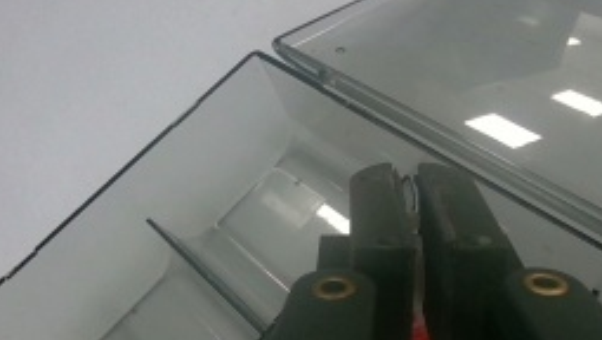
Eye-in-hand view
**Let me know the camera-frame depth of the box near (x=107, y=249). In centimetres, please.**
16.3 centimetres.

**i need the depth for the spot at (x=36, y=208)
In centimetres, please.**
22.8 centimetres.

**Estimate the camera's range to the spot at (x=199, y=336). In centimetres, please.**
16.8 centimetres.

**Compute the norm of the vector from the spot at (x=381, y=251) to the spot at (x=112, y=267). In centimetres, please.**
11.7 centimetres.

